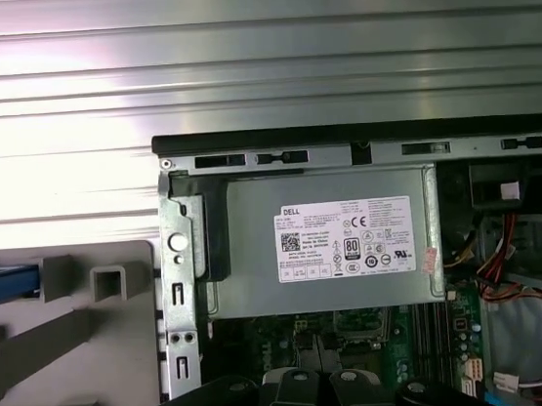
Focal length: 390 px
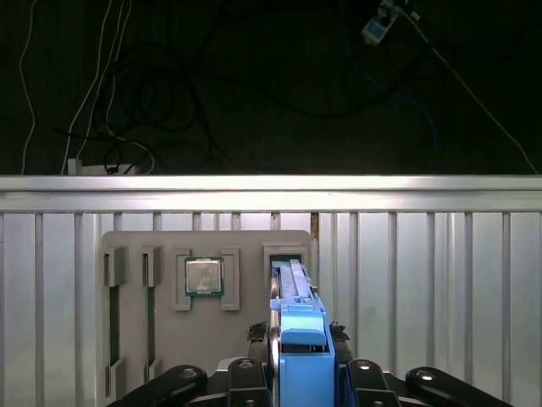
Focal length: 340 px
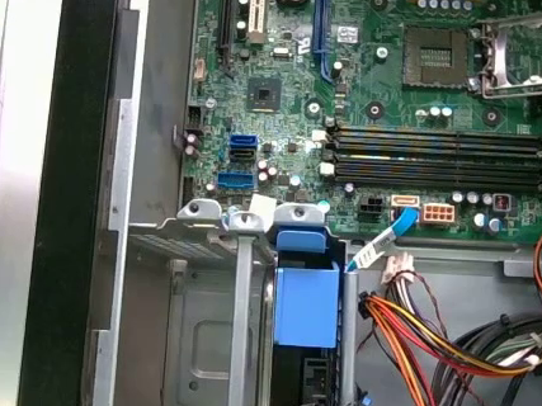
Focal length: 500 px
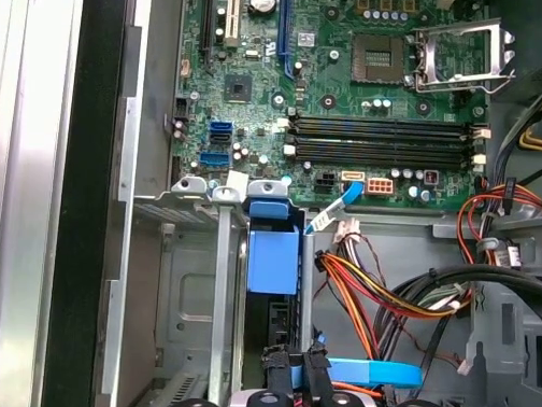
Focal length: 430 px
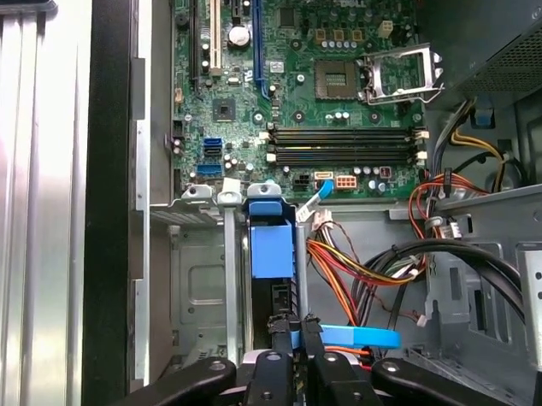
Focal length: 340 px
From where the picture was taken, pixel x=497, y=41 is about 24.7 centimeters away.
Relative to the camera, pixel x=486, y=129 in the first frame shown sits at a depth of 20.6 centimeters.
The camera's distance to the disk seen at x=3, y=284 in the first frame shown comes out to 29.2 centimeters.
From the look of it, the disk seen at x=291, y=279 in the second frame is 20.3 centimeters from the camera.
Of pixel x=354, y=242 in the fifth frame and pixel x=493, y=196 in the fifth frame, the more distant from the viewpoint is pixel x=354, y=242 in the fifth frame.
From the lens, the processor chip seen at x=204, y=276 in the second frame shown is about 31.9 centimeters away.
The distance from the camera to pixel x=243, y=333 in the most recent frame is 17.3 centimeters.
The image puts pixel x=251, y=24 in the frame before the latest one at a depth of 34.9 centimeters.
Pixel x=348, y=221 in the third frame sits 31.7 centimeters from the camera.
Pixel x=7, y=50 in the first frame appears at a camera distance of 38.6 centimeters.
